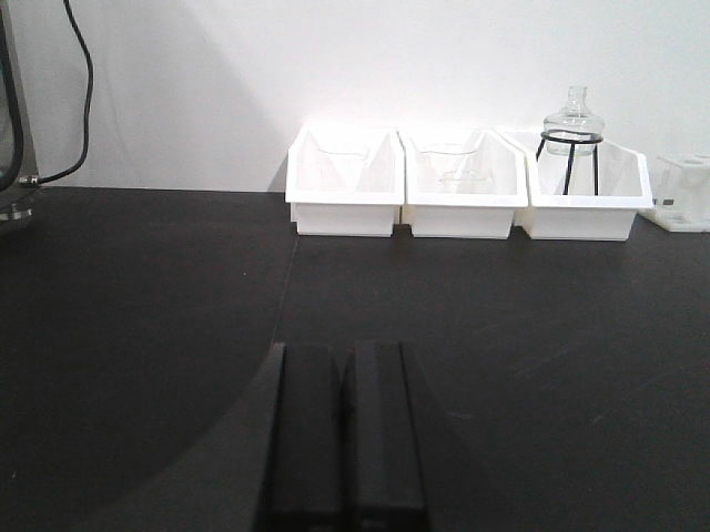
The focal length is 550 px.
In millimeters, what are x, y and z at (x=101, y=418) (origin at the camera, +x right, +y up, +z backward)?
(-172, -127, -396)

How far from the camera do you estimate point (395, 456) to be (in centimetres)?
8.0

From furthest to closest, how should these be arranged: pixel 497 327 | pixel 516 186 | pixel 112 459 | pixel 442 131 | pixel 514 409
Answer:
pixel 442 131
pixel 516 186
pixel 497 327
pixel 514 409
pixel 112 459

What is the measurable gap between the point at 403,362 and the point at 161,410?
34.7cm

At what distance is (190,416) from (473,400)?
8.33 inches

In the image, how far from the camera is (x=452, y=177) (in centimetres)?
80.1

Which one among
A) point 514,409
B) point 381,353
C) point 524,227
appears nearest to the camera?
point 381,353

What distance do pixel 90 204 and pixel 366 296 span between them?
1.669 feet

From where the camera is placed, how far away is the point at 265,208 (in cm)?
84.6

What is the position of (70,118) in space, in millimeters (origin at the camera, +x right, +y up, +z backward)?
(-439, 200, -895)

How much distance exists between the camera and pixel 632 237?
758 millimetres

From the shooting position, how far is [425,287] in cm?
60.3

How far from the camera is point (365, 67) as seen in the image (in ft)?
2.846

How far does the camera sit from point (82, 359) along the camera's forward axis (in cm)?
46.2

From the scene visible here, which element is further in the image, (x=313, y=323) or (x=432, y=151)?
(x=432, y=151)

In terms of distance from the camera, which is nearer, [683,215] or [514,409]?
[514,409]

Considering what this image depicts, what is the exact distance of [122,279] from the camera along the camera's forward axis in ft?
1.991

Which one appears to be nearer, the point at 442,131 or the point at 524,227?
the point at 524,227

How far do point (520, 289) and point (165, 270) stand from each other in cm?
39.9

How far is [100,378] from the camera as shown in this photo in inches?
17.29

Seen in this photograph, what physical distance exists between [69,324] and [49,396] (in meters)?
0.111

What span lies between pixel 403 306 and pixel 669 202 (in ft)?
1.733

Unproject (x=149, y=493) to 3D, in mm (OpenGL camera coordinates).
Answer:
(-24, -31, -69)
